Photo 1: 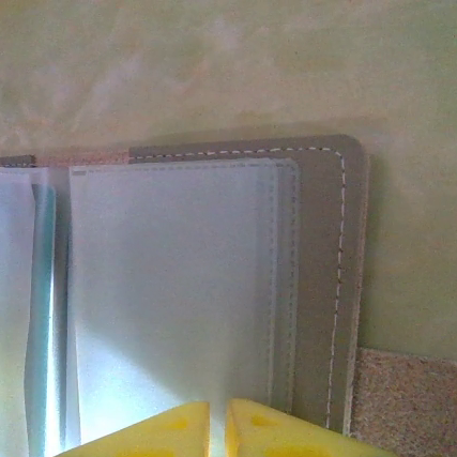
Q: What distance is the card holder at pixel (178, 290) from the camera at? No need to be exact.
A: That's 4 in.
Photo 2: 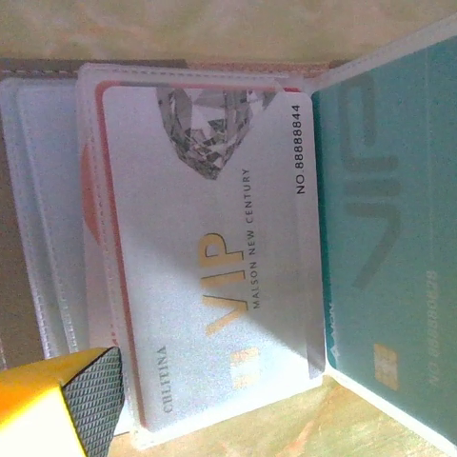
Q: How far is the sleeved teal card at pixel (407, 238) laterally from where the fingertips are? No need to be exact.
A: Probably 1 in to the right.
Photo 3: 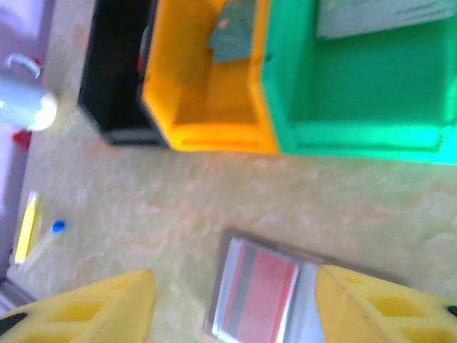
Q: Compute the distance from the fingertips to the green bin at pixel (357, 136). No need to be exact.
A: Something like 5 in.
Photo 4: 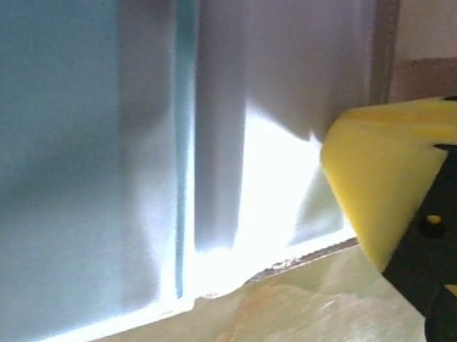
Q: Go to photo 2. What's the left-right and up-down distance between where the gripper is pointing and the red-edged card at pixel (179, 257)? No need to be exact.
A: Go 1 in to the left and 1 in up.
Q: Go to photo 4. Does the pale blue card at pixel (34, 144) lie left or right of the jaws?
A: Left, I think.
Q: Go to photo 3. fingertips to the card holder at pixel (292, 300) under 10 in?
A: yes
